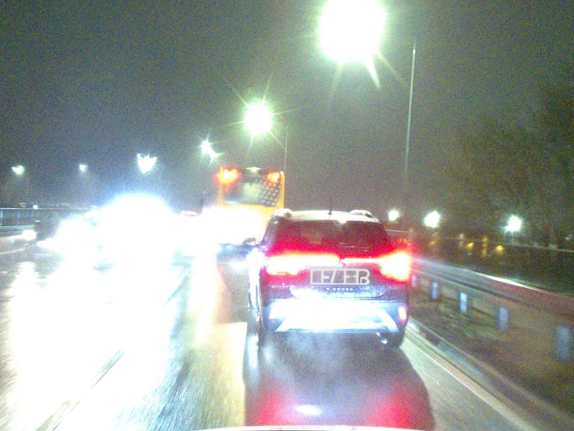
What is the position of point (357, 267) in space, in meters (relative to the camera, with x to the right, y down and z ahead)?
(0.70, 0.50, 5.80)

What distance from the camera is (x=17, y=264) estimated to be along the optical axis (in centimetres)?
1514

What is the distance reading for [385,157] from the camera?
19.2 ft

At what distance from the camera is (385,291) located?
5.82 meters

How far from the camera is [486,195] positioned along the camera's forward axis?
22929mm

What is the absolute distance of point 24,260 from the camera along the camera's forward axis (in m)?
17.2

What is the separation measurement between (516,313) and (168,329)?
14.4 feet

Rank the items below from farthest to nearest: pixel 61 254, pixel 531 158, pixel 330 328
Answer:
pixel 531 158, pixel 61 254, pixel 330 328

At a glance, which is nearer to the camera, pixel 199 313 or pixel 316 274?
pixel 316 274

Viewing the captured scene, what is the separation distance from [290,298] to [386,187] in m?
1.42

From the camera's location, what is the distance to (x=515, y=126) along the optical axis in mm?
20272

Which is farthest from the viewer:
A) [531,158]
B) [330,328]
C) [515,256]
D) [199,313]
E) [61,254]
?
[531,158]

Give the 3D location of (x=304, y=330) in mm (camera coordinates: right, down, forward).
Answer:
(167, 1069, 5665)

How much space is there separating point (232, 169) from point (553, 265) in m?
12.2

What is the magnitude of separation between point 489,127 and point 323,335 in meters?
16.8

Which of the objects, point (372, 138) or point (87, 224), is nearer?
point (372, 138)

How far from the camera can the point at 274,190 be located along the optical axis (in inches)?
836

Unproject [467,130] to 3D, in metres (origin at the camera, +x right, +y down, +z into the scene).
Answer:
(7.87, -3.53, 25.20)

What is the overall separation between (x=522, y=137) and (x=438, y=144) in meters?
3.87

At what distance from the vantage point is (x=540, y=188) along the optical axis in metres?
23.5

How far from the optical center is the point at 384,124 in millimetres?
5733

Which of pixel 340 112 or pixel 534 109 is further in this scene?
pixel 534 109

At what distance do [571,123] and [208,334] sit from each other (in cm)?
1565
